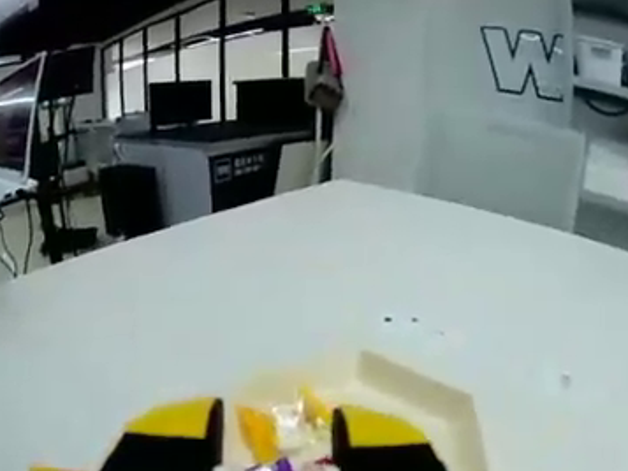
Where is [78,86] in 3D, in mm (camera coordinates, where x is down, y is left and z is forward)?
(-995, 1520, 1922)

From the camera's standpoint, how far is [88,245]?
94.88 inches

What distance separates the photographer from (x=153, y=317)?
412 mm

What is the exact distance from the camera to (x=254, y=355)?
1.197 feet

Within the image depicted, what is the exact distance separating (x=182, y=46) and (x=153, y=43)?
2.196 ft

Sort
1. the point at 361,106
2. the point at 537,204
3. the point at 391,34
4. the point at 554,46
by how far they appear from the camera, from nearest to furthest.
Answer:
the point at 537,204 → the point at 554,46 → the point at 391,34 → the point at 361,106

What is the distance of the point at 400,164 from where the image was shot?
2515mm

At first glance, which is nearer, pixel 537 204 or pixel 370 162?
pixel 537 204

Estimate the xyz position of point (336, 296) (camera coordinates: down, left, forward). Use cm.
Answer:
(8.1, -3.1, 48.7)

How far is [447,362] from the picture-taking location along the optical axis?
35.8cm

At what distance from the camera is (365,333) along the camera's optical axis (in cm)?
41.0

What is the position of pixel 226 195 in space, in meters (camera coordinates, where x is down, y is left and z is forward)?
(-0.246, 0.541, 2.234)

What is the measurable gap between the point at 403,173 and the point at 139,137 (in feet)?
6.38

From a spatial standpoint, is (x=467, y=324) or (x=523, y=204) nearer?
(x=467, y=324)

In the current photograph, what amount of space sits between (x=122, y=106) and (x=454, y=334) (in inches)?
233.08

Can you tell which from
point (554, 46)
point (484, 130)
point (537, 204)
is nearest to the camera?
point (537, 204)

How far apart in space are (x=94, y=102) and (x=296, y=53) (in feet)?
11.26

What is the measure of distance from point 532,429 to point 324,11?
369.0cm

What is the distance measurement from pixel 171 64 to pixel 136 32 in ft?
3.41

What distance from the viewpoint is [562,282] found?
20.83 inches

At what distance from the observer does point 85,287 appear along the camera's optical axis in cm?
46.2

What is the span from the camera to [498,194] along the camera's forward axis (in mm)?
901

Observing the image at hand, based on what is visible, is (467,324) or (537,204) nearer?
(467,324)
